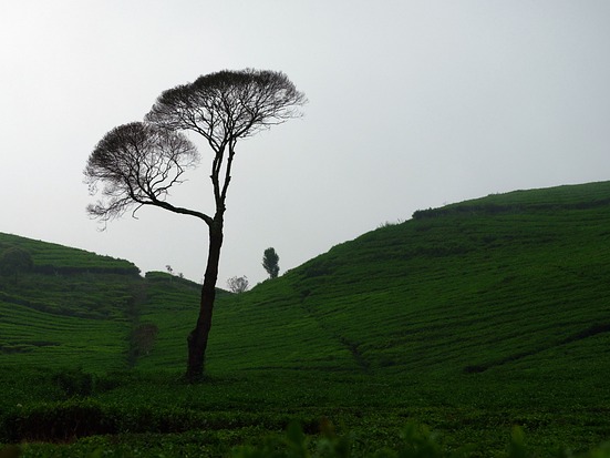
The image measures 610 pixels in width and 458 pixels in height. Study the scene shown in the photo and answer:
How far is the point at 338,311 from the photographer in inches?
2682

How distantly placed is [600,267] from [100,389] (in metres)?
46.5

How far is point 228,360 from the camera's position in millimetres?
55073

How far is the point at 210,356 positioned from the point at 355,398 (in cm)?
3364

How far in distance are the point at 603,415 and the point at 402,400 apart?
7661 millimetres

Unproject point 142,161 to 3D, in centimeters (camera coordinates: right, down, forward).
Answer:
(-939, -390, 3797)

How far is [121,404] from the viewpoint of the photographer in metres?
21.9

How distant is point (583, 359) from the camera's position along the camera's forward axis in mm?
38032

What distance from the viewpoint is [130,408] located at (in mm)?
20768

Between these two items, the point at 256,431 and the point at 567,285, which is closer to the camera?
the point at 256,431

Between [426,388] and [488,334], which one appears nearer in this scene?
[426,388]

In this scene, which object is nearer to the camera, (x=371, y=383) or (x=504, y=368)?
(x=371, y=383)

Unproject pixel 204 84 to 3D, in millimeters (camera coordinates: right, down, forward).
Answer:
(-5969, -8533, 38936)

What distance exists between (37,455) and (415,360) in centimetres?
3768

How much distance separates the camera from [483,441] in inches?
603

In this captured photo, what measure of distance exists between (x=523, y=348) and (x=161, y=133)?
88.2 feet

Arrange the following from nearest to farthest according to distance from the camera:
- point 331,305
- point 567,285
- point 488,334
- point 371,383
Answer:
point 371,383 → point 488,334 → point 567,285 → point 331,305

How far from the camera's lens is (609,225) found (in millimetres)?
79228

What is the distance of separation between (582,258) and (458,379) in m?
36.4

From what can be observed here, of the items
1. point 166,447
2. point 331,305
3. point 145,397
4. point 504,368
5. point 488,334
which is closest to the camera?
point 166,447

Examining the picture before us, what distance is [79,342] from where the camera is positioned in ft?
235

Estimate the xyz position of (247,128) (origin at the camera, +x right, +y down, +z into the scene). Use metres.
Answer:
(-3.47, -6.08, 39.61)

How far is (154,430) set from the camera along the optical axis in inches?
782
